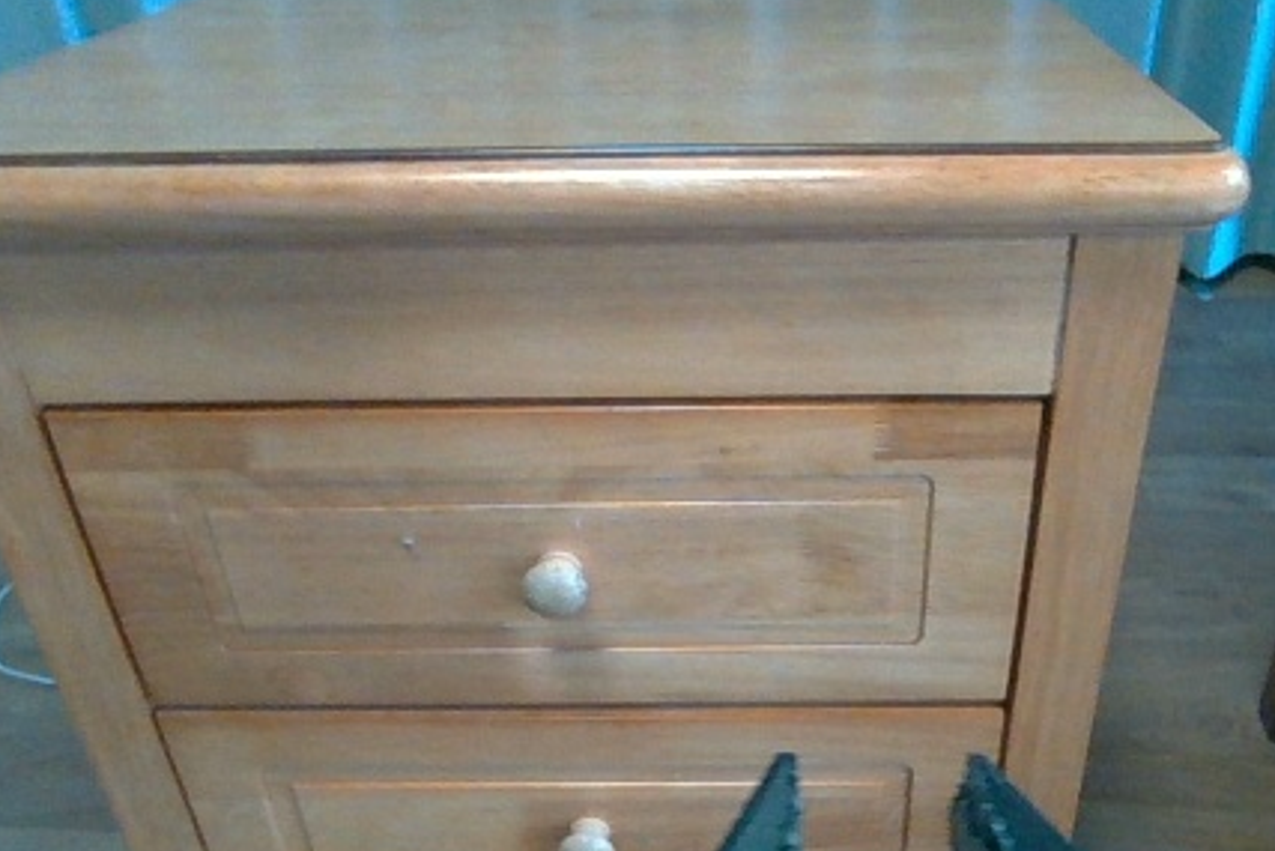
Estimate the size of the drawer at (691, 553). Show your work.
True size ≈ 36.7 cm
Endpoints: (98, 559), (1023, 551)
Size in the image = √((1023 - 98)² + (559 - 551)²) = 925 px
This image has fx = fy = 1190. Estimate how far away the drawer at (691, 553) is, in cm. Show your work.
Depth = focal length × true size / size in the image = 1190 × 36.7 / 925 = 47.2 cm
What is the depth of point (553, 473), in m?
0.449
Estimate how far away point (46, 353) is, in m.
0.420
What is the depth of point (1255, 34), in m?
1.517
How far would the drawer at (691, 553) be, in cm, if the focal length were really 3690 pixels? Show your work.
Depth = focal length × true size / size in the image = 3690 × 36.7 / 925 = 146.4 cm
